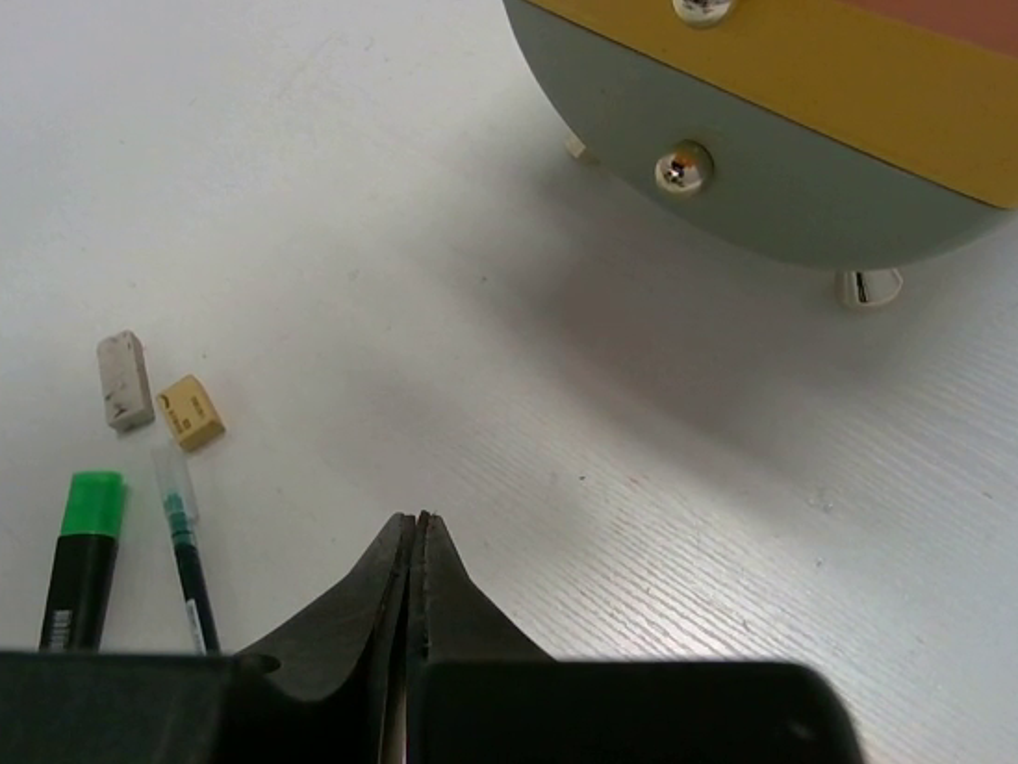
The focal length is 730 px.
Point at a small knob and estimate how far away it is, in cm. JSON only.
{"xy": [683, 171], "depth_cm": 28.9}
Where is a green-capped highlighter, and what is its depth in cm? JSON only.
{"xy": [86, 547], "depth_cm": 33.0}
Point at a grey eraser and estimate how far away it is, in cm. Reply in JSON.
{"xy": [119, 353], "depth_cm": 38.0}
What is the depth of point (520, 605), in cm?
29.3
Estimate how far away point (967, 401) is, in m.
0.290
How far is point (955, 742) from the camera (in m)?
0.244
